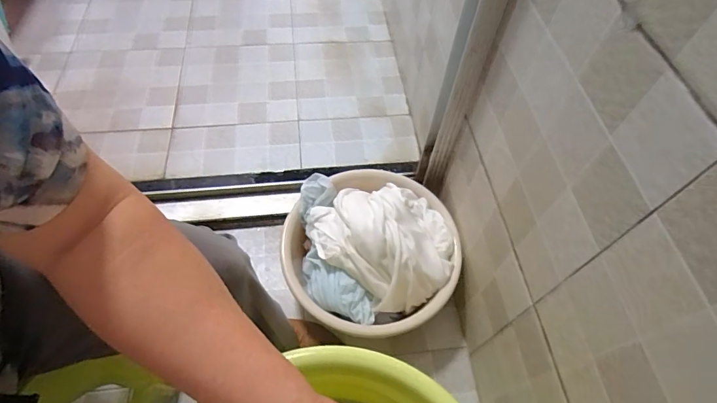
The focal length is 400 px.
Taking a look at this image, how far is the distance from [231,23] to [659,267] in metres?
1.166

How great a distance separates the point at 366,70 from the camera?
3.650 feet

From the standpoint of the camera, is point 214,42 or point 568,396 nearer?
point 568,396

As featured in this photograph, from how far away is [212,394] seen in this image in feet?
0.860

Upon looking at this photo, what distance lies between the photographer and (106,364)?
53.7 cm

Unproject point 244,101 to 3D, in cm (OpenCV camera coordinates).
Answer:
(-28.3, -24.8, 100.3)

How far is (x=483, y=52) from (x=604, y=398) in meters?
0.453

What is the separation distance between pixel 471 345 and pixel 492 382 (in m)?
0.073

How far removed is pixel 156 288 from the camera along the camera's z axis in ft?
0.891

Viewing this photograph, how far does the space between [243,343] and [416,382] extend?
0.719 feet

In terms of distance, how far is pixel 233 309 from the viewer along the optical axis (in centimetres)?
29.1

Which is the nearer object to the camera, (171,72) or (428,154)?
(428,154)

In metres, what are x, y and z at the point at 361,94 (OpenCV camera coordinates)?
(0.008, -0.280, 1.059)

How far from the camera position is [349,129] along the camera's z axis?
996mm

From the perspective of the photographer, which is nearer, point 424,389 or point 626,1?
point 626,1

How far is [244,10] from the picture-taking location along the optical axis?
1181 mm

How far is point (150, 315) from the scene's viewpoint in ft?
0.877

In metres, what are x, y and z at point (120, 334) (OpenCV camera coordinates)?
(-0.160, 0.089, 0.272)

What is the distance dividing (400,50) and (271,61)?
0.363m

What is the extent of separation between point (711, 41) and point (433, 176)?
0.552 meters

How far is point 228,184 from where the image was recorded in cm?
86.3

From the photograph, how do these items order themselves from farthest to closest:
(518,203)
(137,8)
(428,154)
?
(137,8), (428,154), (518,203)

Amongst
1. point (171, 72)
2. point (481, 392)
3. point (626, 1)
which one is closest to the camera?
point (626, 1)
